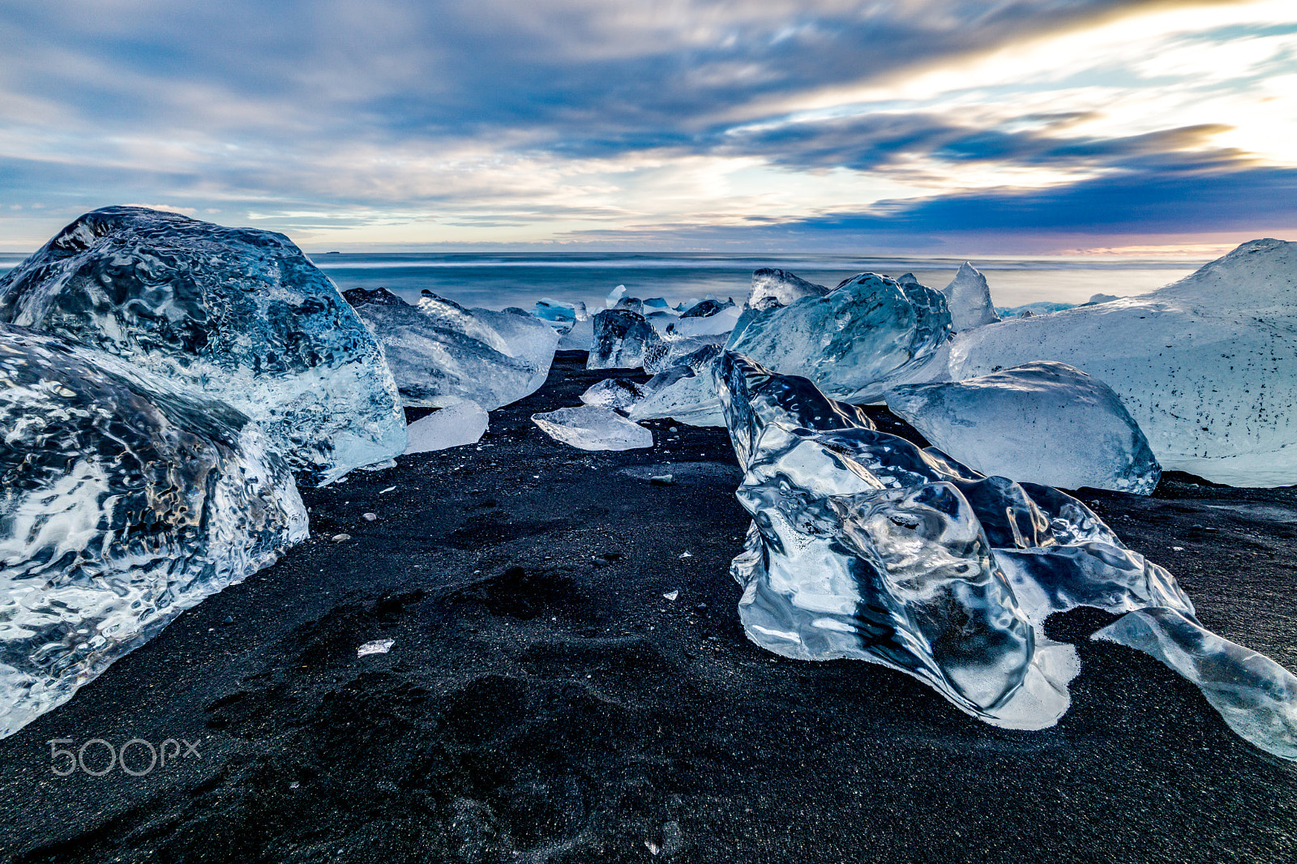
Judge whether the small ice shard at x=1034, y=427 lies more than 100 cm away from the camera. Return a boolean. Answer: true
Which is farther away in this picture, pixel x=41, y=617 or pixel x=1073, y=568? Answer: pixel x=1073, y=568
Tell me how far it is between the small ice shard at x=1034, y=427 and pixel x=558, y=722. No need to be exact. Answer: 139 cm
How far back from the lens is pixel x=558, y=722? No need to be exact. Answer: 92 cm
